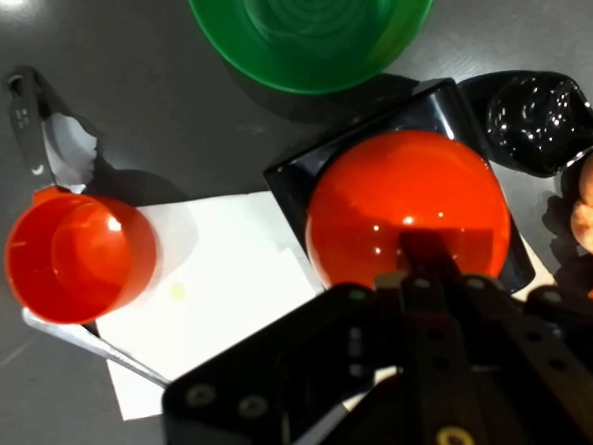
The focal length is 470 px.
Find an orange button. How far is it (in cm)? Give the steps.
Pixel: (400, 192)
Opposite edges: (306, 215), (505, 199)
Size in pixels = √((505 − 306)² + (215 − 199)²) = 200 px
Real size ≈ 8.2 cm
Depth = focal length × real size ÷ size in pixels = 470 × 8.2 ÷ 200 = 19.3 cm
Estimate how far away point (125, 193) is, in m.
0.293
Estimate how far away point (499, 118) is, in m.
0.243
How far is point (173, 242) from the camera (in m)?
0.300
